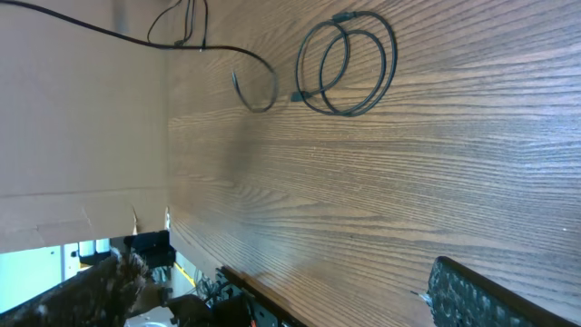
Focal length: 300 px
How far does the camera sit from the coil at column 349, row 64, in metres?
approx. 0.388 metres
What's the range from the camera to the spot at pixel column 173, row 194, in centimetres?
approx. 95.6 centimetres
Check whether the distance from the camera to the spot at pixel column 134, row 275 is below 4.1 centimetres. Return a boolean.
false
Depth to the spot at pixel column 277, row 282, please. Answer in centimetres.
approx. 52.6 centimetres
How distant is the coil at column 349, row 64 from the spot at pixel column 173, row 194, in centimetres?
approx. 76.4 centimetres
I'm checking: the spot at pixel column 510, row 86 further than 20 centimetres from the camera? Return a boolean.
true
